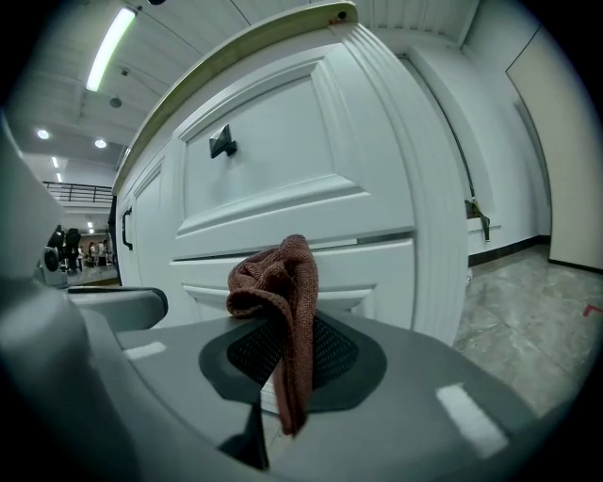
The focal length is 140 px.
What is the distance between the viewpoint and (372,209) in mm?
92

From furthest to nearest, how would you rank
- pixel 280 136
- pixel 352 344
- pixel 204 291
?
pixel 204 291 → pixel 280 136 → pixel 352 344

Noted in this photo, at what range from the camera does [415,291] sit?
3.39 inches

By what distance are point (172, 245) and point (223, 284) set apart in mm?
116

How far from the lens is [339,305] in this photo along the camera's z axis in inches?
4.05

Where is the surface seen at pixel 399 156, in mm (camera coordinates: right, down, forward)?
(72, -59, 84)

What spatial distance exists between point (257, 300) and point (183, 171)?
205 millimetres

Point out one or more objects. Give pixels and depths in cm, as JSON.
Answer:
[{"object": "reddish-brown cloth", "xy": [279, 282], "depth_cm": 9.1}]

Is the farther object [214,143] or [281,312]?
[214,143]

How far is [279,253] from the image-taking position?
0.100 meters

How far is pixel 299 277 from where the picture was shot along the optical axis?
9.3 cm

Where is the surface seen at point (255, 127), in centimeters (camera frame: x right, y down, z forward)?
(-4.6, -11.2, 12.2)

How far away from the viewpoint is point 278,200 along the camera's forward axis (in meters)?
0.113

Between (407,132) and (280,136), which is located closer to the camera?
(407,132)

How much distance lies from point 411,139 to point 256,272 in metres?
0.159

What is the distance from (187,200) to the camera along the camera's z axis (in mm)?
157

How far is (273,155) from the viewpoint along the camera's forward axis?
0.386 feet

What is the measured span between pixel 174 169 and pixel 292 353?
27.1cm
